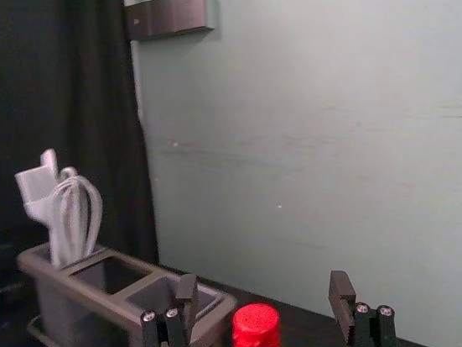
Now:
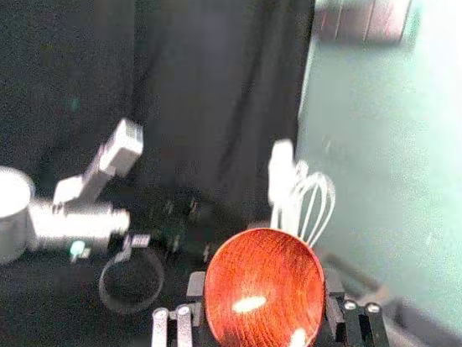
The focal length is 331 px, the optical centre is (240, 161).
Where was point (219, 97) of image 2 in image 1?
[41, 121]
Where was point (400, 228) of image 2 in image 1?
[255, 206]
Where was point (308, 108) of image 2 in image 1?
[148, 113]
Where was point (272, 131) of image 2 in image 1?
[116, 144]
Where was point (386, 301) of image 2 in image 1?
[148, 285]
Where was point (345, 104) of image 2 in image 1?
[179, 101]
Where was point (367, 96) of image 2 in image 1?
[196, 88]
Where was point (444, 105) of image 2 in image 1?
[258, 83]
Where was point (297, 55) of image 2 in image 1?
[120, 61]
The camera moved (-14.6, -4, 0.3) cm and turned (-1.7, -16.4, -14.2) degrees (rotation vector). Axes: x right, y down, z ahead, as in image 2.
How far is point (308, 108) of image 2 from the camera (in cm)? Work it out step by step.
In image 1: (148, 113)
Lens distortion: small
Corrected for the turn = (148, 113) rotated by (1.7, 16.4, 14.2) degrees = (259, 96)
Shift in x = 259 - 308 = -49 px
Pixels from centre = 259 - 240 = 19 px
Depth = (focal length · move right - pixels from centre · move ahead) / shift = (331 · (-14.6) - 19 · 0.3) / (-49) = (-4832.6 - 5.7) / (-49) = -4838.3 / (-49) = 98.7 cm
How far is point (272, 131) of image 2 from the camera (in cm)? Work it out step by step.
In image 1: (116, 144)
Lens distortion: small
Corrected for the turn = (116, 144) rotated by (1.7, 16.4, 14.2) degrees = (223, 119)
Shift in x = 223 - 272 = -49 px
Pixels from centre = 223 - 240 = -17 px
Depth = (focal length · move right - pixels from centre · move ahead) / shift = (331 · (-14.6) - (-17) · 0.3) / (-49) = (-4832.6 - (-5.1)) / (-49) = -4827.5 / (-49) = 98.5 cm
